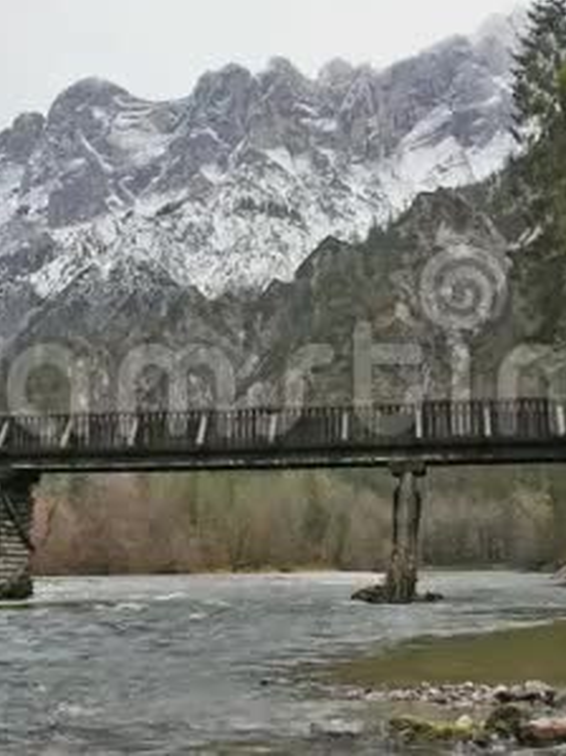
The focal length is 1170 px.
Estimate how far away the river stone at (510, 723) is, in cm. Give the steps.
Edges: (486, 719), (530, 719)
Actual size ≈ 33.2 cm
Size in pixels = 530 - 486 = 44 px
Distance from the camera = focal length × actual size / size in pixels = 1170 × 33.2 / 44 = 882.8 cm
